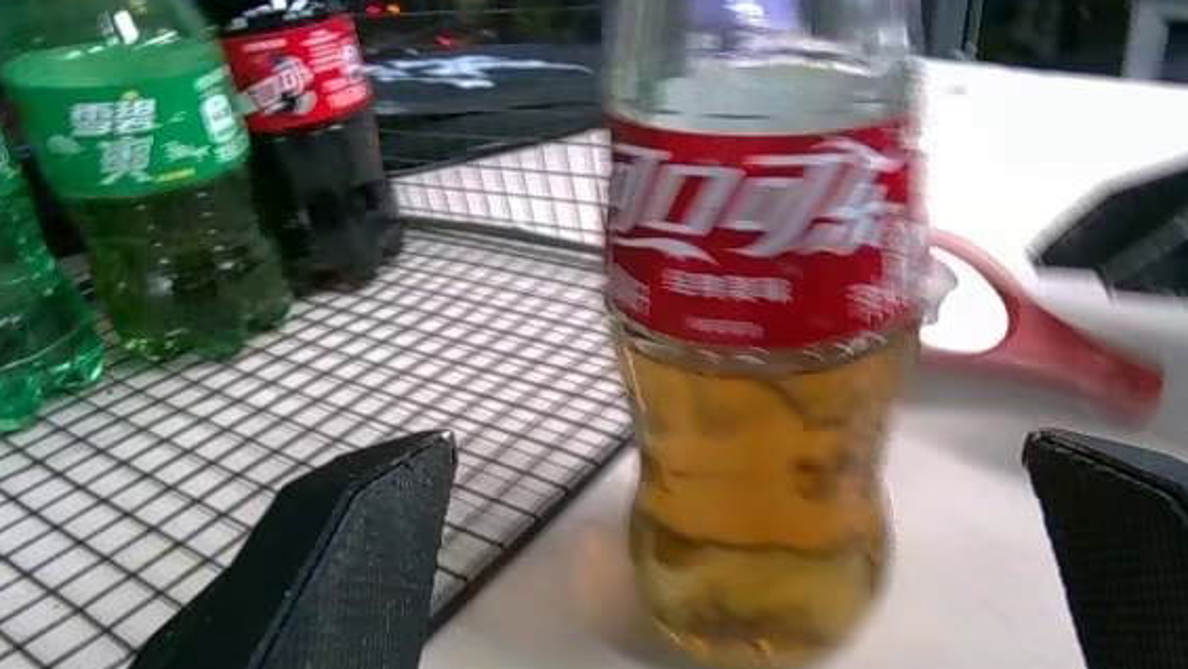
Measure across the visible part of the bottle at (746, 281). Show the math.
Actual size: about 5.6 cm
Opposite edges: (608, 281), (926, 281)
Apparent size = 926 - 608 = 318 px
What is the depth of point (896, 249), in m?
0.139
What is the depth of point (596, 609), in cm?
18.6
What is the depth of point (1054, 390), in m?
0.240
